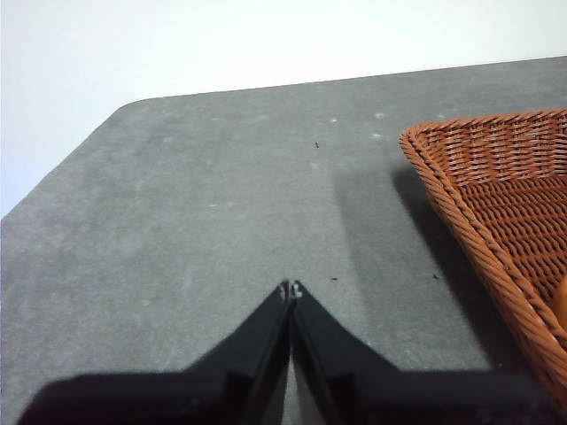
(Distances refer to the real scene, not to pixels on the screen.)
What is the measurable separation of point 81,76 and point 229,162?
40.6 cm

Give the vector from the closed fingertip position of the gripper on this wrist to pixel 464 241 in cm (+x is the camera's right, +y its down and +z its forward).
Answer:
(10.2, -1.0, 10.4)

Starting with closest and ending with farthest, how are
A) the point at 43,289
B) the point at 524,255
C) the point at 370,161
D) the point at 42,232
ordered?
1. the point at 524,255
2. the point at 43,289
3. the point at 42,232
4. the point at 370,161

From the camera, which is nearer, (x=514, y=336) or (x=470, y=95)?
(x=514, y=336)

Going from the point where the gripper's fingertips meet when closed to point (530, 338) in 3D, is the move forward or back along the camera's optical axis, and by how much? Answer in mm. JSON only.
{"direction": "forward", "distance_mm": 47}

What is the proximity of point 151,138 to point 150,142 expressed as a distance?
1.6cm

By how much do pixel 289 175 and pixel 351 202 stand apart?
0.089 m

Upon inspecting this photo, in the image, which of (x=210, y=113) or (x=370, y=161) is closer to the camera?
(x=370, y=161)

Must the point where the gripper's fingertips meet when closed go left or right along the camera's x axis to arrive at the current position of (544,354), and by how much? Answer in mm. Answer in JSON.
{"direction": "right", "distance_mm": 108}

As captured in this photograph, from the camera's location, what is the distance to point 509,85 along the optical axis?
622 millimetres

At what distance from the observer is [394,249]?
32.7 centimetres

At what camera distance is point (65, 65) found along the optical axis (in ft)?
2.288

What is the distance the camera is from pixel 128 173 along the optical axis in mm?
489

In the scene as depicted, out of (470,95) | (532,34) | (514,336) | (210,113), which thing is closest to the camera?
(514,336)

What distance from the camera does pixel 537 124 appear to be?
366mm

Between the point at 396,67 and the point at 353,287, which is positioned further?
the point at 396,67

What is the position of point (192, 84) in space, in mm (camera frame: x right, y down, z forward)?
(-175, -232, 726)

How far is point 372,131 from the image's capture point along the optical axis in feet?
1.733

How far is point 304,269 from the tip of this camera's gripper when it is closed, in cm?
18.5

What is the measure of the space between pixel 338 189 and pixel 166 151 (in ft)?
0.833

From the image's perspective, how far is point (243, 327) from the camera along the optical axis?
0.320ft

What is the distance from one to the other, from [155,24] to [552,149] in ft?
1.999

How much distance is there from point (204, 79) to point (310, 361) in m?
0.708

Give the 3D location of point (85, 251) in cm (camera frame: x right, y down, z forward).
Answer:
(-18.5, 3.4, 36.5)

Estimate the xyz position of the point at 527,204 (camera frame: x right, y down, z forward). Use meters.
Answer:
(0.199, -0.007, 0.339)

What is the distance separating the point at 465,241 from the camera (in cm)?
23.5

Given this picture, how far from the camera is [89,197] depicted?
1.470 ft
